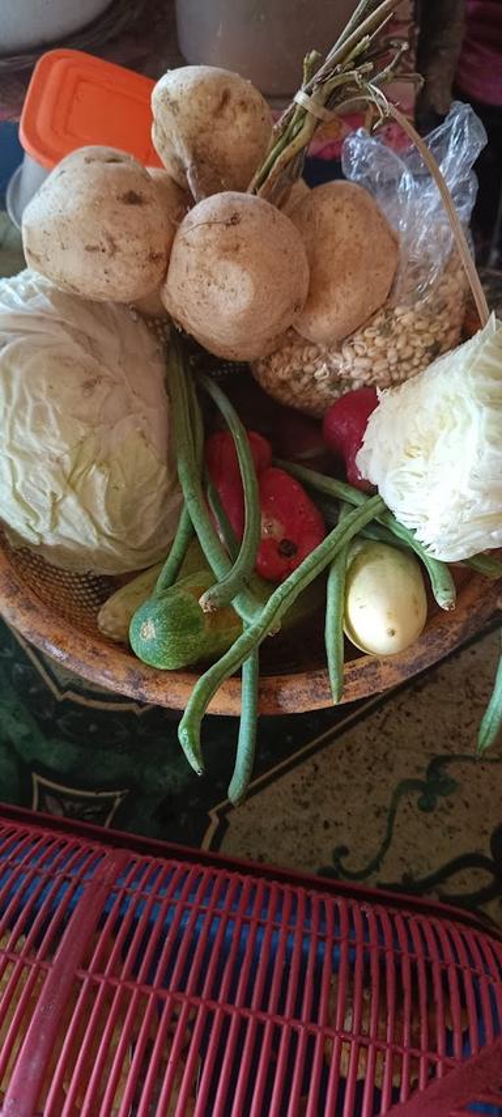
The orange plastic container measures 8.6 centimeters across.
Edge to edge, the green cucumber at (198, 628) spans 4.6 centimeters.
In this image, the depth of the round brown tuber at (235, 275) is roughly 57.2 centimeters.
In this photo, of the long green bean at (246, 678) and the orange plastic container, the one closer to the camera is the long green bean.
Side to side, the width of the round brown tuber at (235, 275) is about 8.6 centimeters.
